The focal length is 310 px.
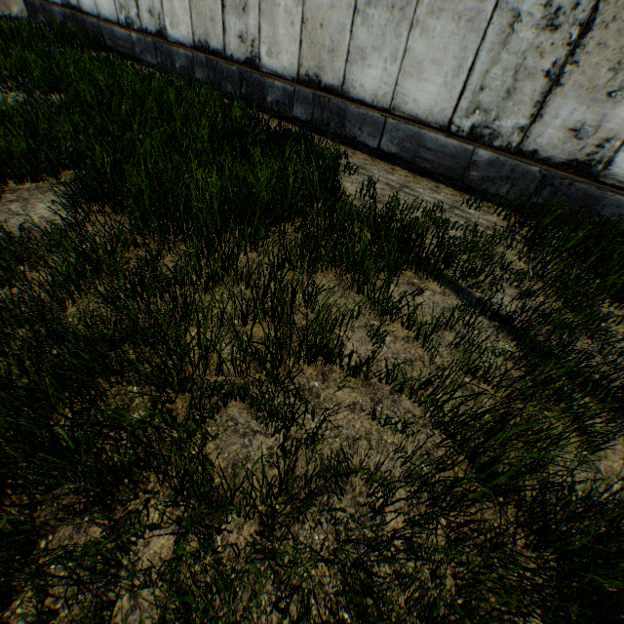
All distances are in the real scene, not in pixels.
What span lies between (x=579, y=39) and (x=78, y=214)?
7027 millimetres

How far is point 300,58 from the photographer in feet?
22.1

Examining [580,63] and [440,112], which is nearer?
[580,63]

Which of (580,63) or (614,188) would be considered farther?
(614,188)

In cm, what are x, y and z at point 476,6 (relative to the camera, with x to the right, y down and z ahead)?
(247, -460, 470)

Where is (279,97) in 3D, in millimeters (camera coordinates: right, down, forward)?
(-786, -5173, 7508)

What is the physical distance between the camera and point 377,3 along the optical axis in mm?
5434

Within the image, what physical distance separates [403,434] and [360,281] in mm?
1650

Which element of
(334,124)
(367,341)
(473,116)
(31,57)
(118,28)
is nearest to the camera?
(367,341)

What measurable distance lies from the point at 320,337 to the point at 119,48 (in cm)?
1333

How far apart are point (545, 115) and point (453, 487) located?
569 cm

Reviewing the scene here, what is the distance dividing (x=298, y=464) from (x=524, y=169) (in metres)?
5.94

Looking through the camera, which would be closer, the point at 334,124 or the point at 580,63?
the point at 580,63

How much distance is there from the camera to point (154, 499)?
1.92 metres

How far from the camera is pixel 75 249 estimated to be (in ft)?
9.60

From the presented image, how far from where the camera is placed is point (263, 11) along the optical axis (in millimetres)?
6746

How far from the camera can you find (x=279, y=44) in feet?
22.6

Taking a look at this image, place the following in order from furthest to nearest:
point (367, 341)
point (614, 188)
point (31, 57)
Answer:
point (31, 57) → point (614, 188) → point (367, 341)

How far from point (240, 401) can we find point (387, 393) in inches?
48.3

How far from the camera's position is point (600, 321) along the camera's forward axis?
3.53m

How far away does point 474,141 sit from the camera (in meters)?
5.56

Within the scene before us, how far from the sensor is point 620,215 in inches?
190

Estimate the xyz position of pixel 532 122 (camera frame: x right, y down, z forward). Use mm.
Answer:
(3506, -3011, 4953)
